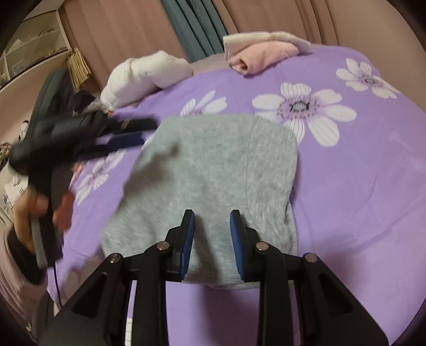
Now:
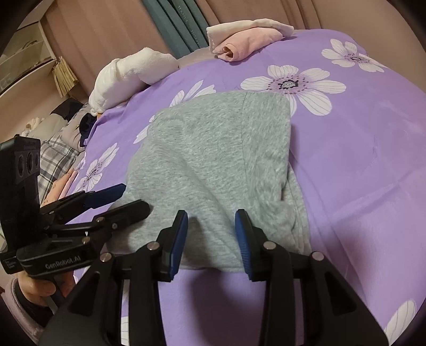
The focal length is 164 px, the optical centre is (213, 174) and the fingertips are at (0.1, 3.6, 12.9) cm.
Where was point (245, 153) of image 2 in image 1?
[248, 175]
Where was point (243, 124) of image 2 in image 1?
[250, 148]
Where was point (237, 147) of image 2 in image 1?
[241, 170]
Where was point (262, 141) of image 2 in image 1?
[267, 169]
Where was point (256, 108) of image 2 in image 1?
[265, 134]
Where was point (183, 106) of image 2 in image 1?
[193, 120]
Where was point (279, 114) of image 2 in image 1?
[288, 150]
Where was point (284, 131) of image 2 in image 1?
[291, 167]
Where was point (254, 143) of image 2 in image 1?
[259, 168]
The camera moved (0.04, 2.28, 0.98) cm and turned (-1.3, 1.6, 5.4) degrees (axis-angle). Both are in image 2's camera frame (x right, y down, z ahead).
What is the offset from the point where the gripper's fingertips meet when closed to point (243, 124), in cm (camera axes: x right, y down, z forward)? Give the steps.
In image 1: (250, 148)
Lens distortion: too large to triangulate
Estimated depth ≈ 16.1 cm
Right of the camera ≈ 3.1 cm
Down from the camera ≈ -5.1 cm
From the fingertips = (right, down, depth) − fingertips = (3.1, -5.1, 16.1) − (0.1, 3.6, 12.9) = (3.0, -8.7, 3.2) cm
Would the fingertips close on that exact spot? no
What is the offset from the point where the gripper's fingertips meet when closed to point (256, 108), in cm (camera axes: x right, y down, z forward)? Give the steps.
In image 1: (265, 134)
Lens distortion: too large to triangulate
Estimated depth ≈ 16.3 cm
Right of the camera ≈ 4.6 cm
Down from the camera ≈ -7.1 cm
From the fingertips = (right, down, depth) − fingertips = (4.6, -7.1, 16.3) − (0.1, 3.6, 12.9) = (4.5, -10.7, 3.4) cm
Would the fingertips close on that exact spot? no
